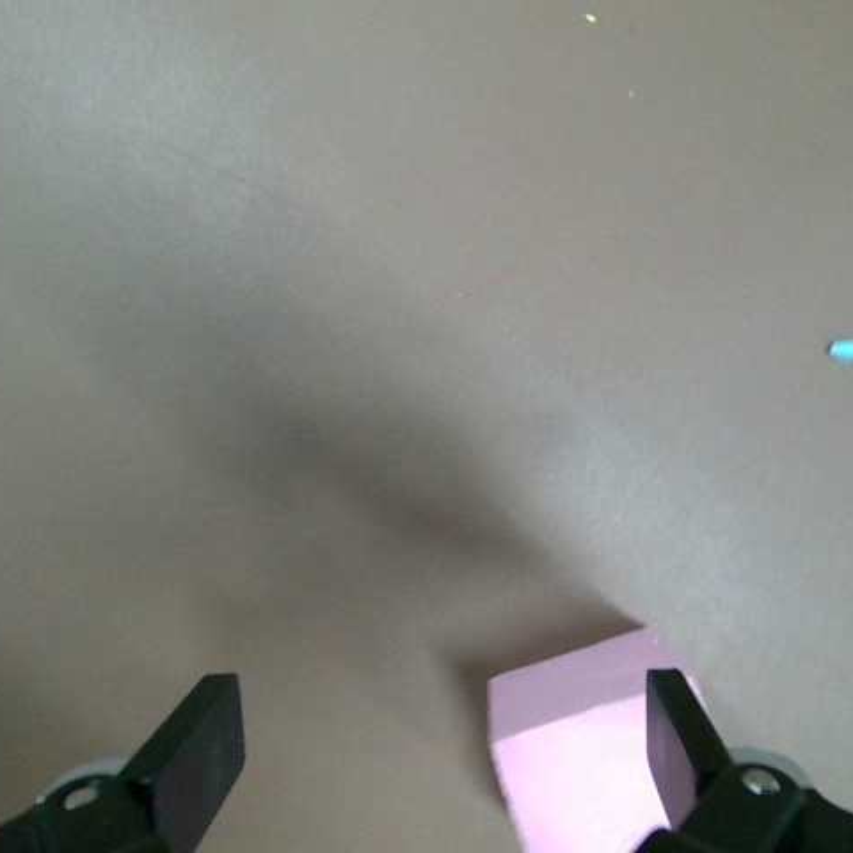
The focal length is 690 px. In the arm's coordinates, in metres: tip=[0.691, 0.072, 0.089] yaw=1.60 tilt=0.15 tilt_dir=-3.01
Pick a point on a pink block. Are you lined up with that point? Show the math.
Pink block: at (569, 754)
Going straight down, the gripper lands at: (463, 600)
Gap right in the image ≈ 0.032 m
Gap up in the image ≈ -0.032 m
Image right, in the arm's axes = (cos(yaw), sin(yaw)) = (cos(1.60), sin(1.60)) = (-0.029, 1.000)
Image up, in the arm's axes = (-sin(yaw), cos(yaw)) = (-1.000, -0.029)
Move = gap right * image right + gap up * image up = 0.032 * (-0.029, 1.000) + (-0.032) * (-1.000, -0.029) = (0.031, 0.033) m
New position = tip + move = (0.691, 0.072) + (0.031, 0.033) = (0.722, 0.105) m
Distance to move = sqrt(0.031^2 + 0.033^2) = 0.045 m
Lined up (within 0.02 m)? 0.045 >= 0.02, so no
